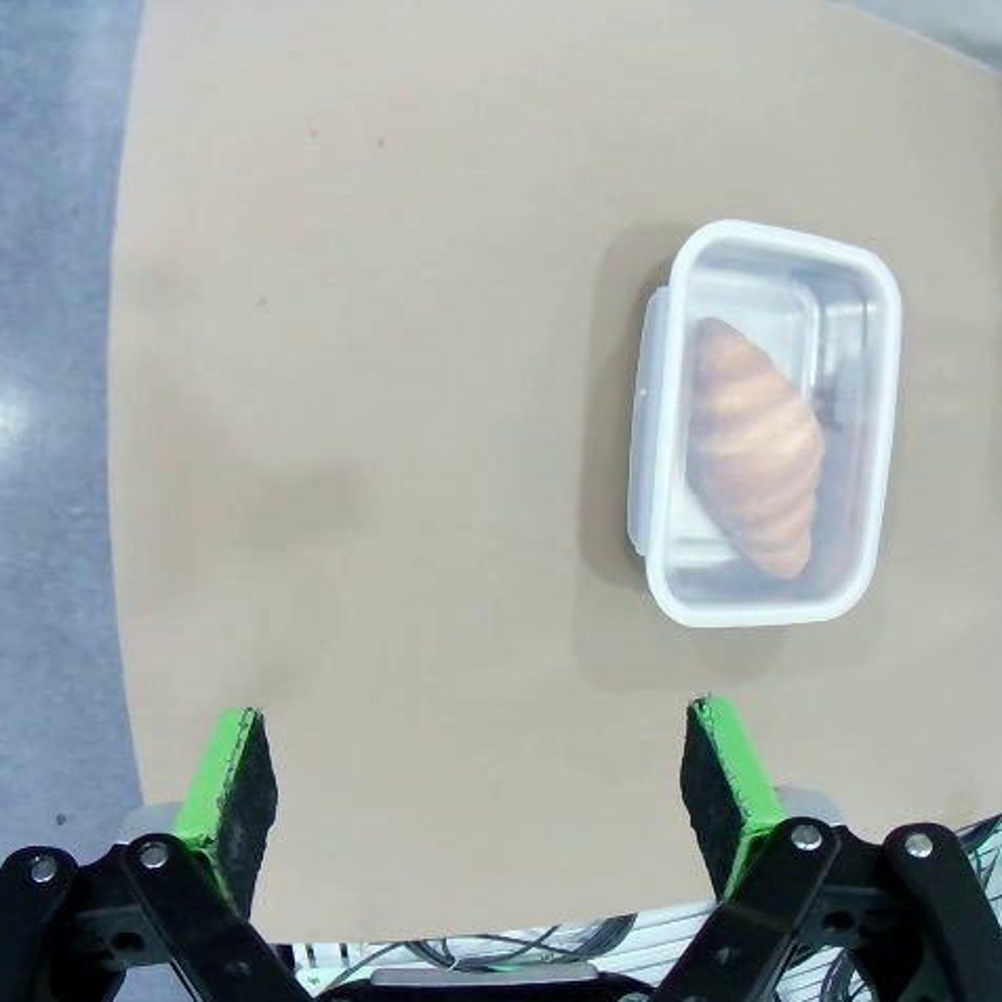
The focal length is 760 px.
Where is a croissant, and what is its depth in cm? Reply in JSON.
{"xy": [754, 443], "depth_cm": 41.4}
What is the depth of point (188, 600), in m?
0.37
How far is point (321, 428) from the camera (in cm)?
36.7
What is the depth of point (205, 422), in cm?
35.4
